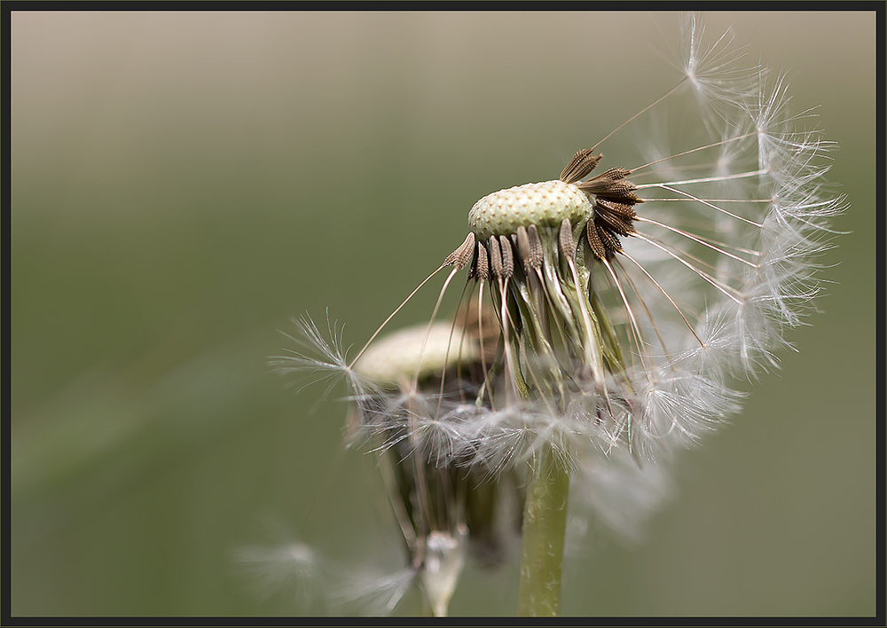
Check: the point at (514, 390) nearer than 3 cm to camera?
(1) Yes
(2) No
2
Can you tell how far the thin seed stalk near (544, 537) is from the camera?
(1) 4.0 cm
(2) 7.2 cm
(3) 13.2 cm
2
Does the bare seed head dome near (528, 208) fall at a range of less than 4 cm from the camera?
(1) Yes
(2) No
2
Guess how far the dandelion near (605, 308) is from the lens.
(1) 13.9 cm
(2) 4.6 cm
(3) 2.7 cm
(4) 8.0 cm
4
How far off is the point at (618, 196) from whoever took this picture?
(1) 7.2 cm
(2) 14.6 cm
1
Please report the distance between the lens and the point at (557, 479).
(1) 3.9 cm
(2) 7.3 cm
2
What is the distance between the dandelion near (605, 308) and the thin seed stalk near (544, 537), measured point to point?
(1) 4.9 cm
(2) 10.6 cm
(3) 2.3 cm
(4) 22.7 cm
3
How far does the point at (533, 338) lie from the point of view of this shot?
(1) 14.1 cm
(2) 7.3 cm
2
